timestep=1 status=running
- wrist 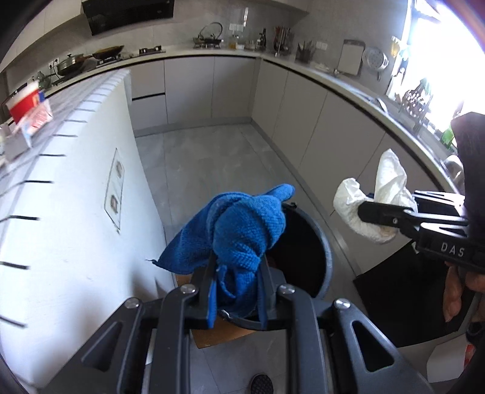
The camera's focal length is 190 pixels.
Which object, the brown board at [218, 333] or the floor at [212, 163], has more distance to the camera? floor
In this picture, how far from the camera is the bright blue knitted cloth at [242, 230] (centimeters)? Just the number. 9.4
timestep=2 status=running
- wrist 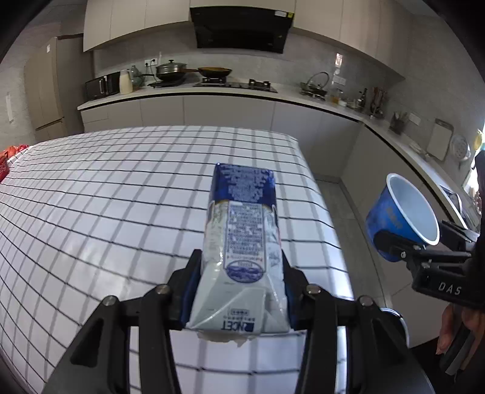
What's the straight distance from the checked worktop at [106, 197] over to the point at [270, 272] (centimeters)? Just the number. 29.6
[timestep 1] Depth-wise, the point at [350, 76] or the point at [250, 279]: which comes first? point at [250, 279]
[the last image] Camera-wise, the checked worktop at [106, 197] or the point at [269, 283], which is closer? point at [269, 283]
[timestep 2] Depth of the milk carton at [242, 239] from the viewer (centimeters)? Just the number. 9.3
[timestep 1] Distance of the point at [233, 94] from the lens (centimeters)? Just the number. 155.4
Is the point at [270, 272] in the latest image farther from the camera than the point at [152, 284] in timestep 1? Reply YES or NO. NO
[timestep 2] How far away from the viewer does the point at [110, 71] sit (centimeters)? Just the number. 144.4
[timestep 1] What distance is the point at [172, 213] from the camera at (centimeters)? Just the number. 110.0
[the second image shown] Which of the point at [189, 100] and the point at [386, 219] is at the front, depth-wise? point at [386, 219]
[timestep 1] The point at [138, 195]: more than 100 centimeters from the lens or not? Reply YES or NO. NO
